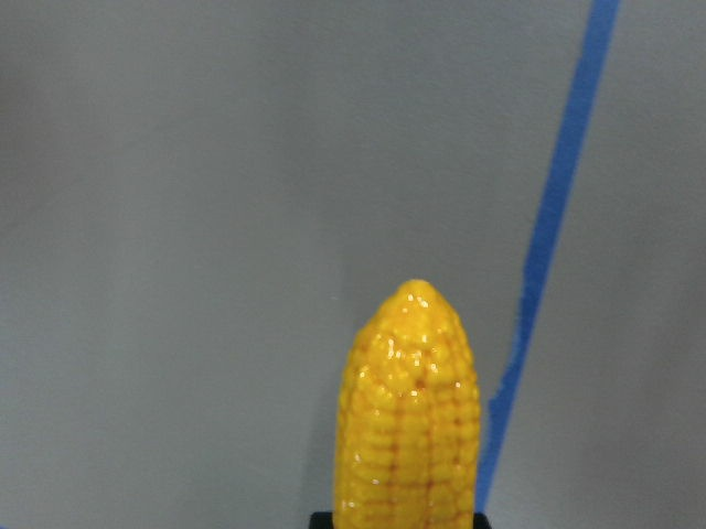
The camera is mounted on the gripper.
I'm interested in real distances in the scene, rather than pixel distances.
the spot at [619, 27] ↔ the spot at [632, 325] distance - 0.117 meters
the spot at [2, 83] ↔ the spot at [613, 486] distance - 0.328 meters
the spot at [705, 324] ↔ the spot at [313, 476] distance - 0.177 meters
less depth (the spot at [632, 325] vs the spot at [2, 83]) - the spot at [632, 325]
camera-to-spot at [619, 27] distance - 0.195 meters
